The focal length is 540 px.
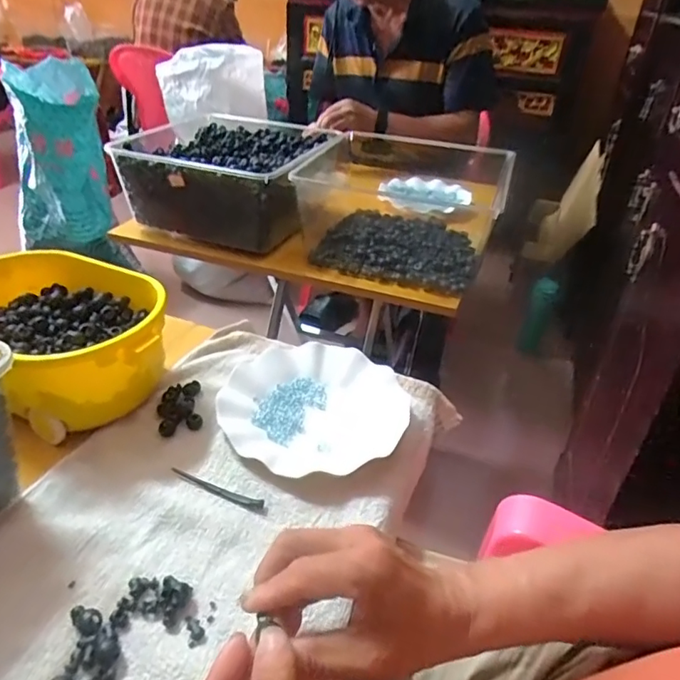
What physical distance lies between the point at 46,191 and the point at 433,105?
3.488 ft

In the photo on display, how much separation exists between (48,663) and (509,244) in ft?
5.453

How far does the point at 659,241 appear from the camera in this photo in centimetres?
77.3

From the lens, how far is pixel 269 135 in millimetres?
980

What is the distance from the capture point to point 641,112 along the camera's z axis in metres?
1.259

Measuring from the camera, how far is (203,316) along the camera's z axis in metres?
1.705

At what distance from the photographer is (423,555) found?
1.558 ft

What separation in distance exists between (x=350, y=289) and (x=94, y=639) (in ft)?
1.843

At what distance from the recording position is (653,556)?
36.6cm

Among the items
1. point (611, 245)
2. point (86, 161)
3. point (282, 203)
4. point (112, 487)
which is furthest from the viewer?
point (86, 161)

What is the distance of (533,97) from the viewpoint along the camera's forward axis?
66.64 inches

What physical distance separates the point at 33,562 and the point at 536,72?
179.5 centimetres

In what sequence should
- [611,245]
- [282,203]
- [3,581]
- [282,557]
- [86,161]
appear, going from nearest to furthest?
[282,557] → [3,581] → [282,203] → [611,245] → [86,161]

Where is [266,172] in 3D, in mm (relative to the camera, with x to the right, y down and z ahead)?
(-108, -246, 782)

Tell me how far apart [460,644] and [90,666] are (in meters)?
0.230

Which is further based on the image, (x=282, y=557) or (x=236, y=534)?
(x=236, y=534)

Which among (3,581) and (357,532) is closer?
(357,532)

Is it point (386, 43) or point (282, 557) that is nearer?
point (282, 557)

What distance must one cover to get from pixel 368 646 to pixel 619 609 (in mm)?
170

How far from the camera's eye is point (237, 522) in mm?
430

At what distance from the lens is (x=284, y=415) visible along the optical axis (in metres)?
0.530

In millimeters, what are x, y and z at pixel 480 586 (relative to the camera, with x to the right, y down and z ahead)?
(92, 162, 355)

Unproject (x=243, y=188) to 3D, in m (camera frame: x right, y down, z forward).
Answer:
(-0.142, -0.222, 0.780)
